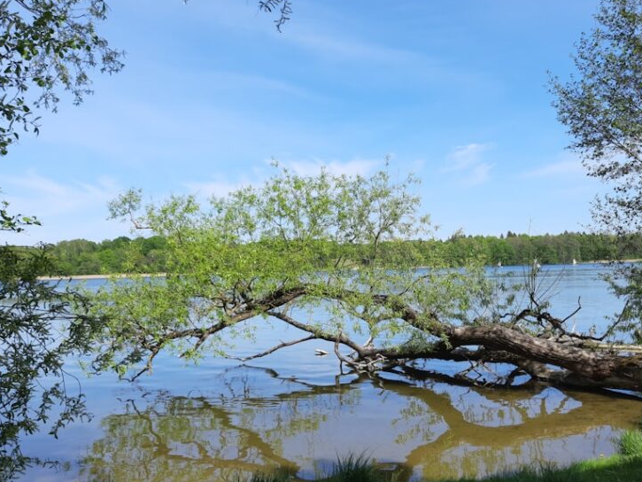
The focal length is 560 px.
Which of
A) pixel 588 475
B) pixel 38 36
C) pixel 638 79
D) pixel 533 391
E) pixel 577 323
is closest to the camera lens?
pixel 38 36

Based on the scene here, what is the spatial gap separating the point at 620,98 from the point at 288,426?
31.1 feet

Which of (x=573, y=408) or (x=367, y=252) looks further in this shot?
(x=367, y=252)

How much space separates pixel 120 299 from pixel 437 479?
26.1 feet

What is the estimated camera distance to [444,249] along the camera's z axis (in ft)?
46.9

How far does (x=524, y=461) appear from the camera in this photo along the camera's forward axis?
811cm

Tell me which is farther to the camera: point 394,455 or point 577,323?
point 577,323

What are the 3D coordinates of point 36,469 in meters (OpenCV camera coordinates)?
(-4.50, 3.64, 9.29)

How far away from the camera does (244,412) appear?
12.2 metres

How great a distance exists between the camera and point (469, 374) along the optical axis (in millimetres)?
15284

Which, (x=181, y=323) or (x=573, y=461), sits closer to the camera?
(x=573, y=461)

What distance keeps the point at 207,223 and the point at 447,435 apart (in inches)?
298

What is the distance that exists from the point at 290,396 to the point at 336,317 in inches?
87.7

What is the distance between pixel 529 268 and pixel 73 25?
1108cm

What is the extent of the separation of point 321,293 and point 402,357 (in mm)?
3238

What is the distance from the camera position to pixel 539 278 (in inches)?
586

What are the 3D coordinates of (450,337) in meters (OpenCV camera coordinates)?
(3.16, 2.34, 13.41)

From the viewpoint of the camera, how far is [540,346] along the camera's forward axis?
12.2 m

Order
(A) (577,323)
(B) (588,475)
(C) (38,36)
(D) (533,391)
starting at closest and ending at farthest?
(C) (38,36) < (B) (588,475) < (D) (533,391) < (A) (577,323)

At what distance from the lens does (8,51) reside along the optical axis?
4.94 meters

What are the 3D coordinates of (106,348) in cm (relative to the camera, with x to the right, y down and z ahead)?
(-504, 256, 1376)

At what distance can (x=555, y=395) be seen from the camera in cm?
1247

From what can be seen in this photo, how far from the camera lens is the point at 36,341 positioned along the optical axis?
4.64 m
